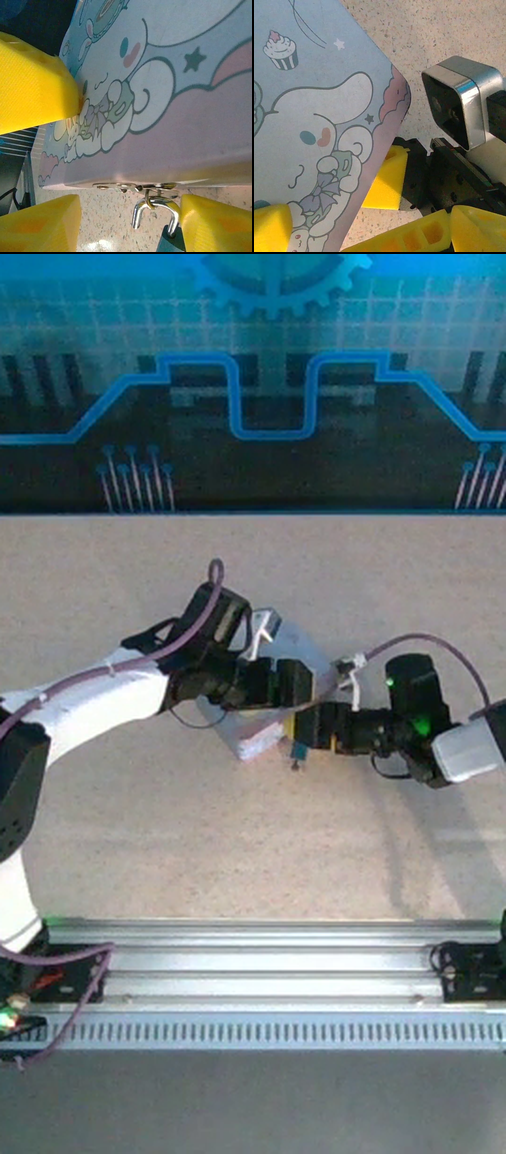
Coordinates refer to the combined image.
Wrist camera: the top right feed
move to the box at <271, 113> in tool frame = Left 4.2 cm, then up 3.9 cm, then forward 1.8 cm
